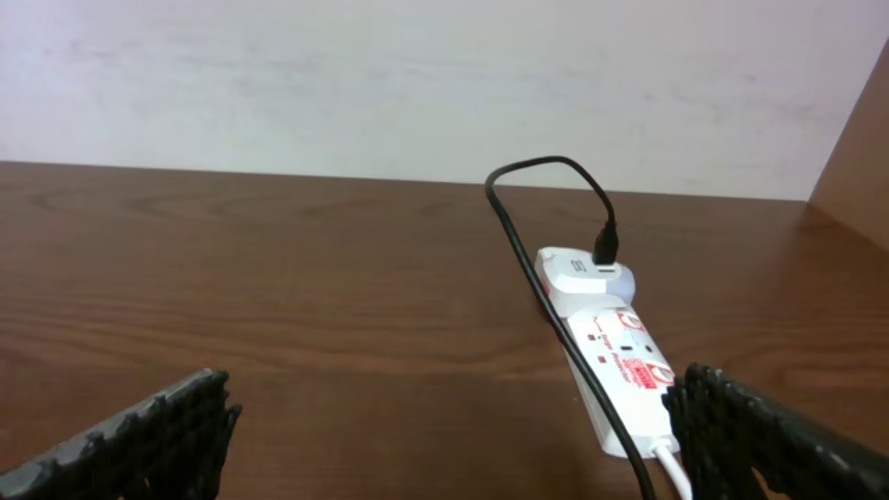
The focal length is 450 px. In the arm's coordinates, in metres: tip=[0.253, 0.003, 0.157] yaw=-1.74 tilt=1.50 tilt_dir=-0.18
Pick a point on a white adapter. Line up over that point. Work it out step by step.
White adapter: pixel (591, 289)
Going straight down, the gripper lands: below the image
Error right in the image ≈ 0.119 m
Error up in the image ≈ 0.221 m
Image right, in the arm's axes = (cos(yaw), sin(yaw)) = (cos(-1.74), sin(-1.74)) = (-0.168, -0.986)
Image up, in the arm's axes = (-sin(yaw), cos(yaw)) = (0.986, -0.168)
Move = error right × image right + error up × image up = 0.119 × (-0.168, -0.986) + 0.221 × (0.986, -0.168) = (0.198, -0.154) m
Goal = tip + move = (0.253, 0.003) + (0.198, -0.154) = (0.451, -0.151) m
Length of the move = √(0.198² + (-0.154)²) = 0.251 m
Lined up before moving (within 0.02 m)? 0.251 ≥ 0.02, so no
